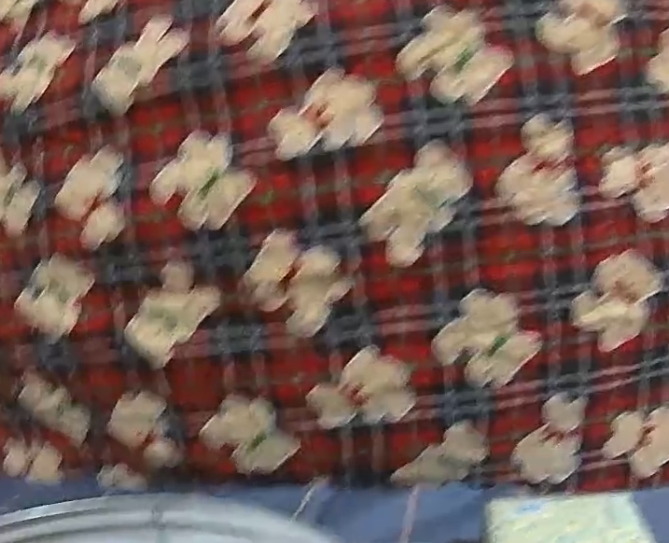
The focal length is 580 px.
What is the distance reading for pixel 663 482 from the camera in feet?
1.359

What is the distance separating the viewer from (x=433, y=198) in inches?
15.97

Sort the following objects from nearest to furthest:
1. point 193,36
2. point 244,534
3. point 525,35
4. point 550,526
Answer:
point 550,526 → point 244,534 → point 525,35 → point 193,36

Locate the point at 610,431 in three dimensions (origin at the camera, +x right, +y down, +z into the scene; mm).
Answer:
(231, 116, 419)

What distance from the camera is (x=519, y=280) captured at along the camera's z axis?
0.408 meters

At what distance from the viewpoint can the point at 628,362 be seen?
0.409m

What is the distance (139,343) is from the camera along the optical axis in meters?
0.441

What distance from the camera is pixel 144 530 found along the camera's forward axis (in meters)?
0.297

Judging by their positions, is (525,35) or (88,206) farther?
(88,206)

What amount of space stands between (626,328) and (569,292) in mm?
57

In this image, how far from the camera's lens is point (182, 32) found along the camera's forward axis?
42.4 cm

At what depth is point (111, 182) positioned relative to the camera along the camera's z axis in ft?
1.420

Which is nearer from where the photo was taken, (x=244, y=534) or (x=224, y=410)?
(x=244, y=534)

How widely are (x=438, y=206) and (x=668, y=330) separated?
21.0 centimetres

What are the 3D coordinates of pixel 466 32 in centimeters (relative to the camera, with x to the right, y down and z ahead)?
(10.1, -17.9, 39.2)

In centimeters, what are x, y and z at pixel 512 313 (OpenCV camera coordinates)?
(13.2, 2.6, 41.1)

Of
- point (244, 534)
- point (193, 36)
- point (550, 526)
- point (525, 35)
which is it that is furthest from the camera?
point (193, 36)

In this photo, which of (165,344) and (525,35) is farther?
(165,344)

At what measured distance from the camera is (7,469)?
1.666ft

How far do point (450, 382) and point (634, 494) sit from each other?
185 mm

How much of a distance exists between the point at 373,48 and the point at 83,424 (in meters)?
0.404

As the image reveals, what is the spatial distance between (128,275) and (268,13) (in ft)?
0.779

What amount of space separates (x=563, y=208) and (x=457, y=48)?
135mm
